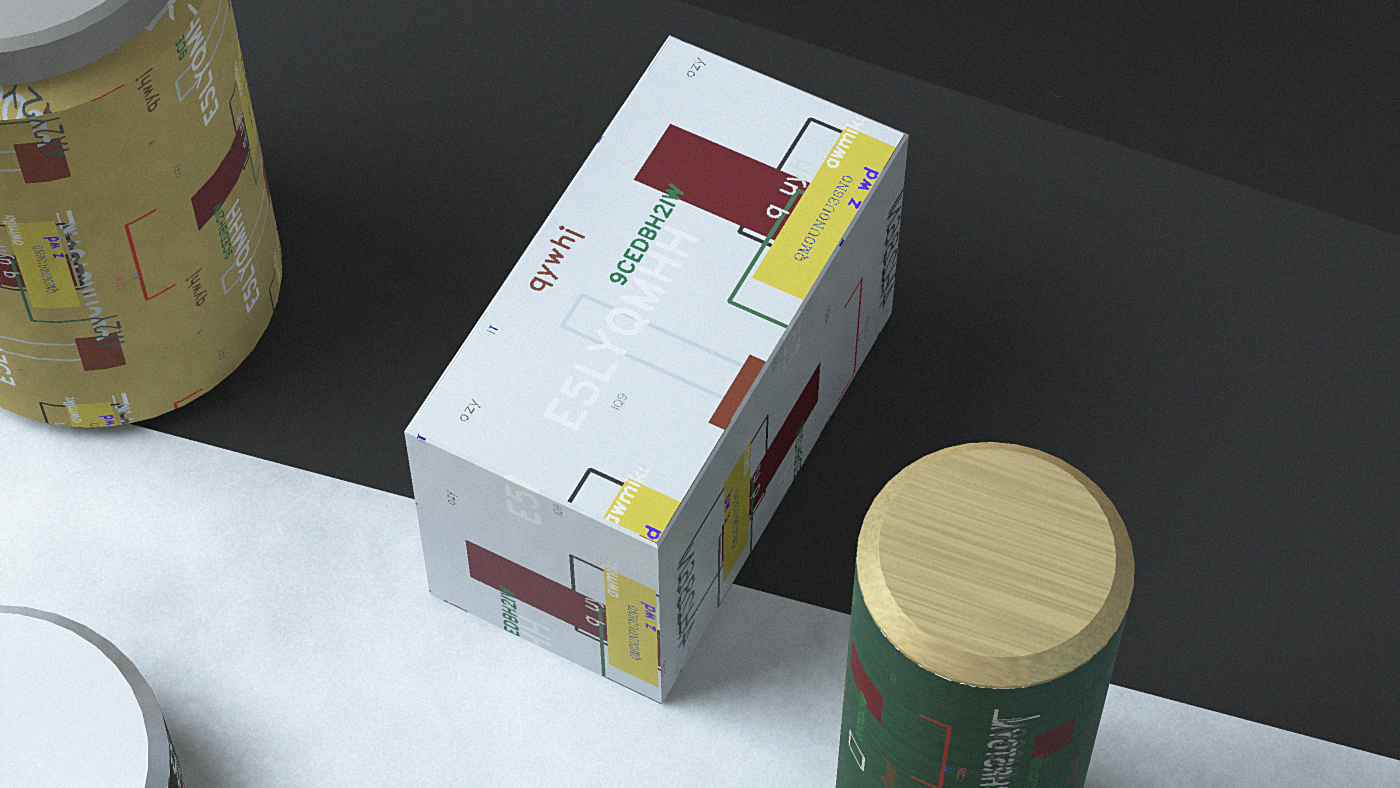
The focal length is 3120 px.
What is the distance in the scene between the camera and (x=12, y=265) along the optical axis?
69.6cm

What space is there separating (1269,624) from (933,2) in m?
1.261

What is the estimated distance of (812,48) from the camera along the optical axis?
824 millimetres

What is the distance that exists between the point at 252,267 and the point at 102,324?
0.044 m

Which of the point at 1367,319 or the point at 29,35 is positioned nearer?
the point at 29,35

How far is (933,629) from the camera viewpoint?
583 millimetres

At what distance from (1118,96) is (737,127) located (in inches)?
48.72

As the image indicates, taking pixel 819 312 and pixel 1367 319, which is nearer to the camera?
pixel 819 312

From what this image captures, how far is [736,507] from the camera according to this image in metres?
0.710

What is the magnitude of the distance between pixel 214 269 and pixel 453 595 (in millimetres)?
94

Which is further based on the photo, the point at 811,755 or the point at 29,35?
the point at 811,755

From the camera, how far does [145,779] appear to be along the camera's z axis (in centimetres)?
67.5

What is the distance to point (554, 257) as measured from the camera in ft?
2.284

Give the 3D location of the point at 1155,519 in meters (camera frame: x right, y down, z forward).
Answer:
(0.109, 0.030, 0.749)

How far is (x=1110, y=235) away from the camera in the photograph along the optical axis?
31.21 inches

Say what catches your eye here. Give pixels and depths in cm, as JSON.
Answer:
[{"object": "box", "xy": [658, 366], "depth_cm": 68.1}]

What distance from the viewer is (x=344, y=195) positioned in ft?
2.622

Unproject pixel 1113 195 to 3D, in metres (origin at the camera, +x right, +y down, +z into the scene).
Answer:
(0.106, -0.051, 0.799)
